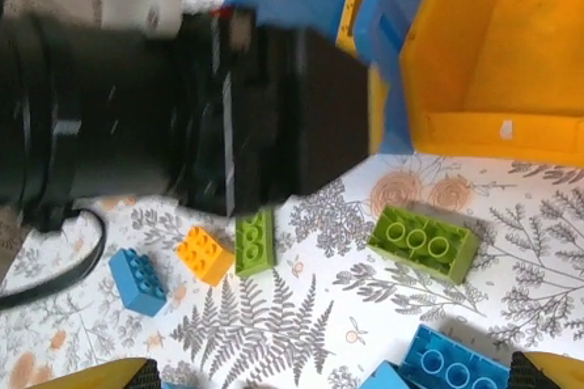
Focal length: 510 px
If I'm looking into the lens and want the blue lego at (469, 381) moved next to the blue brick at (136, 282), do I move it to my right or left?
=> Right
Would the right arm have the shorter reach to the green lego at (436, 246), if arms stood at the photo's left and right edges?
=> Yes
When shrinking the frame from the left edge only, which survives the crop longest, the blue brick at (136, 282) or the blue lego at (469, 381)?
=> The blue lego
